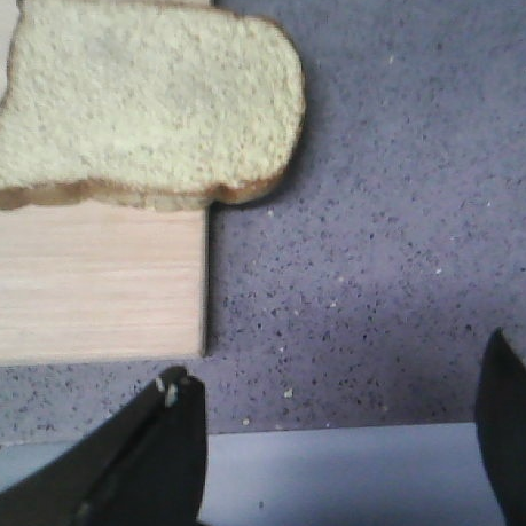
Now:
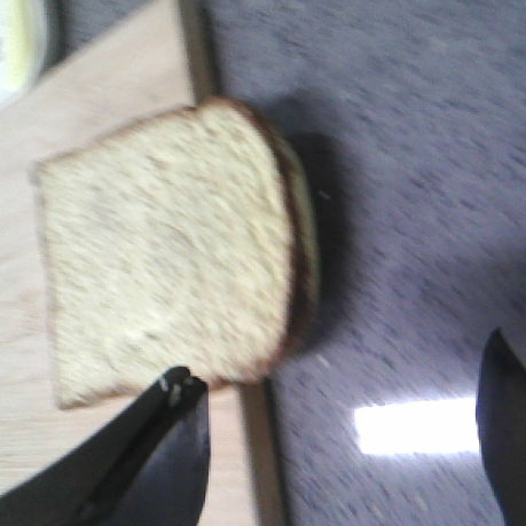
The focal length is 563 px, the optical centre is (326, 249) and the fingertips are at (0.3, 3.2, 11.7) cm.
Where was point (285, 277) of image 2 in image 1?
[295, 133]
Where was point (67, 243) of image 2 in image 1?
[50, 59]
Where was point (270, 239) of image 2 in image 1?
[287, 108]
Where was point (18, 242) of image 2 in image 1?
out of view
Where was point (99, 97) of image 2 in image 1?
out of view
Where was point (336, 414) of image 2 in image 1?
[272, 249]
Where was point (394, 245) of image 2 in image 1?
[342, 153]
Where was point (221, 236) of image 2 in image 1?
[243, 95]
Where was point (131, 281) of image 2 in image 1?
[133, 103]
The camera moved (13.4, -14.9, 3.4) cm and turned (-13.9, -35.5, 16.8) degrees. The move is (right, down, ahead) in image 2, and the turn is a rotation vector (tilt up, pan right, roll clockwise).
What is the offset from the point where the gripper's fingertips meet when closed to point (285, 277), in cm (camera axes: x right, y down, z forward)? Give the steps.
Same point in image 1: (295, 133)
Lens distortion: small
With the camera's turn undone = (295, 133) rotated by (13.9, 35.5, -16.8) degrees = (624, -98)
Parallax in y = -98 - 277 = -375 px
Pixels from centre = -98 - 249 = -347 px
Depth = (focal length · move down - pixels from centre · move ahead) / parallax = (563 · (-14.9) - (-347) · 3.4) / (-375) = (-8388.7 - (-1179.8)) / (-375) = -7208.9 / (-375) = 19.2 cm
Right of the camera = (x - centre x) · depth / focal length = (285 - 326) · 19.2 / 563 = -1.4 cm
Down from the camera = (y - centre y) · depth / focal length = (277 - 249) · 19.2 / 563 = 1.0 cm
Offset = (right, down, depth) - fingertips = (-1.4, 1.0, 19.2) - (0.3, 3.2, 11.7) = (-1.7, -2.2, 7.5) cm
Between the fingers? no
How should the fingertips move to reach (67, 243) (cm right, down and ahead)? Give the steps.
Same point in image 1: (50, 59)
Lens distortion: small
With the camera's turn undone = (50, 59) rotated by (13.9, 35.5, -16.8) degrees = (346, -37)
Parallax in y = -37 - 243 = -280 px
Pixels from centre = -37 - 249 = -286 px
Depth = (focal length · move down - pixels from centre · move ahead) / parallax = (563 · (-14.9) - (-286) · 3.4) / (-280) = (-8388.7 - (-972.4)) / (-280) = -7416.3 / (-280) = 26.5 cm
Right of the camera = (x - centre x) · depth / focal length = (67 - 326) · 26.5 / 563 = -12.2 cm
Down from the camera = (y - centre y) · depth / focal length = (243 - 249) · 26.5 / 563 = -0.3 cm
Offset = (right, down, depth) - fingertips = (-12.2, -0.3, 26.5) - (0.3, 3.2, 11.7) = (-12.5, -3.5, 14.8) cm
Between the fingers? no
